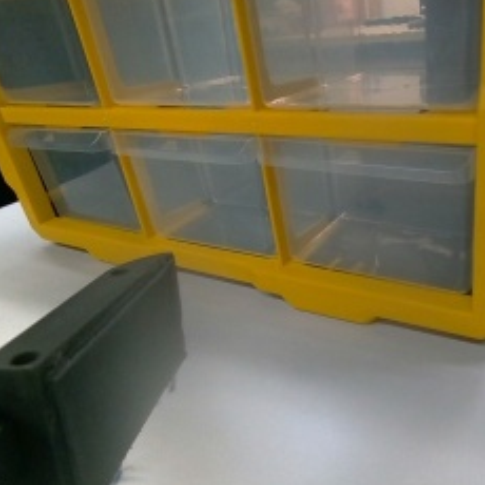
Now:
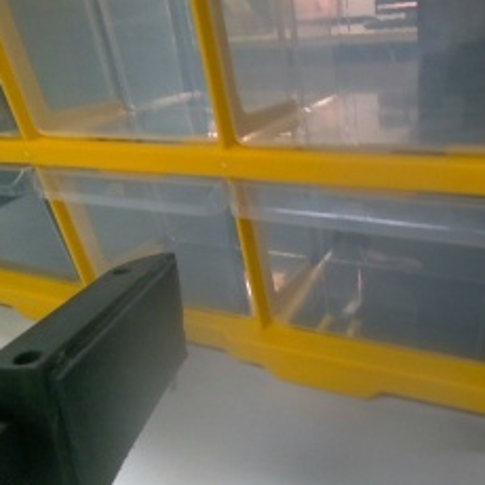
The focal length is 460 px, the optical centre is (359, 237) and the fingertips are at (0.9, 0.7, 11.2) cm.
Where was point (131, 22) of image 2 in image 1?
[189, 17]
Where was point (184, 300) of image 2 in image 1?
[222, 243]
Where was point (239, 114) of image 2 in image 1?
[267, 84]
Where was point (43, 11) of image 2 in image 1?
[122, 7]
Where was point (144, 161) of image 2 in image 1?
[193, 122]
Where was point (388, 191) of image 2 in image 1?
[380, 144]
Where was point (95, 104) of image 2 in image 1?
[158, 82]
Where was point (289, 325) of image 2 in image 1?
[305, 262]
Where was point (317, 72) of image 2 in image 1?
[339, 59]
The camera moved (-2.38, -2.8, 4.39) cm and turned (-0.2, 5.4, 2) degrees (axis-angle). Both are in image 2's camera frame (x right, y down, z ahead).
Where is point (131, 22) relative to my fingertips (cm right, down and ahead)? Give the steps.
Match in image 1: (189, 17)
Lens distortion: small
Corrected for the turn = (189, 17) rotated by (0.2, -5.4, -2) degrees = (129, 13)
Parallax in y = 13 - 22 = -9 px, too small to triangulate
Depth by eye ~ 18.1 cm
Right of the camera ~ -9.1 cm
Down from the camera ~ -8.6 cm
Offset = (right, down, depth) - fingertips = (-9.1, -8.6, 18.1) - (0.9, 0.7, 11.2) = (-10.0, -9.3, 6.9) cm
Is that point where the fingertips would close? no
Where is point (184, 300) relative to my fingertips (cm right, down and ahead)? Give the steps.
Match in image 1: (222, 243)
Lens distortion: small
Corrected for the turn = (222, 243) rotated by (0.2, -5.4, -2) degrees = (174, 247)
Parallax in y = 247 - 300 = -53 px
Pixels from centre = 247 - 237 = 10 px
Depth = (focal length * move down - pixels from centre * move ahead) / parallax = (460 * (-2.8) - 10 * 4.39) / (-53) = (-1288 - 43.9) / (-53) = -1331.9 / (-53) = 25.1 cm
Right of the camera = (x - centre x) * depth / focal length = (184 - 359) * 25.1 / 460 = -9.5 cm
Down from the camera = (y - centre y) * depth / focal length = (300 - 237) * 25.1 / 460 = 3.4 cm
Offset = (right, down, depth) - fingertips = (-9.5, 3.4, 25.1) - (0.9, 0.7, 11.2) = (-10.4, 2.7, 13.9) cm
Is that point where the fingertips would close? no
